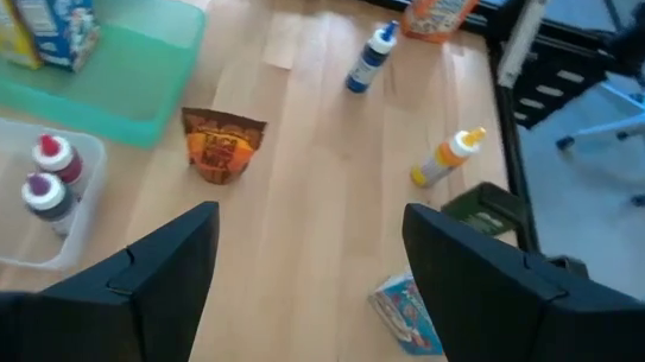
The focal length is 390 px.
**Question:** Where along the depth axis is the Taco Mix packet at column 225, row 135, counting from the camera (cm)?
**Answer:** About 37.0 centimeters

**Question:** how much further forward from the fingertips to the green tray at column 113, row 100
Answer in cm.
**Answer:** About 36.5 centimeters

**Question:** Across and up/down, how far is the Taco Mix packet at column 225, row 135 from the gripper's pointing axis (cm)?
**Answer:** Left by 5.8 centimeters, down by 5.6 centimeters

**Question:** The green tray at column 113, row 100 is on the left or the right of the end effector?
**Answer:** Left

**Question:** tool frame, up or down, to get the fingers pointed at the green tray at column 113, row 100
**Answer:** Down

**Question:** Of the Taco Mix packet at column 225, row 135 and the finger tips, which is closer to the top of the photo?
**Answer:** The Taco Mix packet at column 225, row 135

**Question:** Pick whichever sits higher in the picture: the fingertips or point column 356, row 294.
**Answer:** The fingertips

